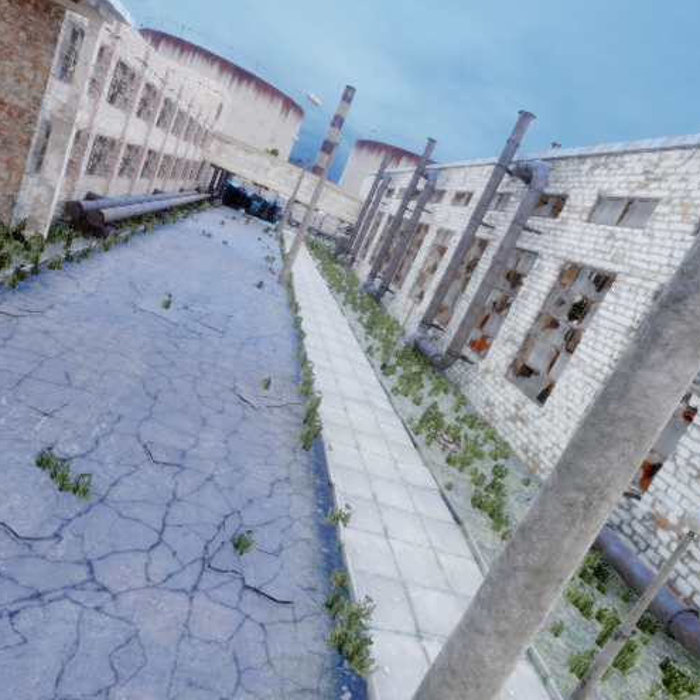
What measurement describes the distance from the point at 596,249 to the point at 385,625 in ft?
46.6

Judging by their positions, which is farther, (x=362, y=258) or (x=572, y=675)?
(x=362, y=258)

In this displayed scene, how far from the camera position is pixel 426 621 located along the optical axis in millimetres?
7372

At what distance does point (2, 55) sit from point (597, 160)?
21.4 m

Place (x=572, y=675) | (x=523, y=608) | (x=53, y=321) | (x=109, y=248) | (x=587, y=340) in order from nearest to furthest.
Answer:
(x=523, y=608) → (x=572, y=675) → (x=53, y=321) → (x=587, y=340) → (x=109, y=248)

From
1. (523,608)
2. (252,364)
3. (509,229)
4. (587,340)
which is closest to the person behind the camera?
(523,608)

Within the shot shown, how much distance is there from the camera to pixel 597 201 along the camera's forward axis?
16697mm

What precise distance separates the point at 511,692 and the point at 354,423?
700 cm

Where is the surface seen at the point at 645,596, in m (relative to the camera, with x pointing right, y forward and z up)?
(4.13, 6.78, -3.41)

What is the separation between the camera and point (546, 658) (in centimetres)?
787

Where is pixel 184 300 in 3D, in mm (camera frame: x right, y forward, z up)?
(-6126, 16406, 1875)

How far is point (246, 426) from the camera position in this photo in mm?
10352

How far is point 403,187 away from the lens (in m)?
40.5

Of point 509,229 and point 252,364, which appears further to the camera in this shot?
point 509,229

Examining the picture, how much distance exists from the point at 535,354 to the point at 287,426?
16.7 metres

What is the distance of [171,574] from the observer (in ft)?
20.2

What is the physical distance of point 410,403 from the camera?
16.6 meters

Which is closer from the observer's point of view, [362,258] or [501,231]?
[501,231]

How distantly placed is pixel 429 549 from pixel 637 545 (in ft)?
19.9

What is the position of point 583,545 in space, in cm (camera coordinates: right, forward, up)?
(145, 299, -121)

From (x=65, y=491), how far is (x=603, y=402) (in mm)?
6976

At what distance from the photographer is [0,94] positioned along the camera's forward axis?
14.2 metres

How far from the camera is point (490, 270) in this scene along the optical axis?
19.5 meters
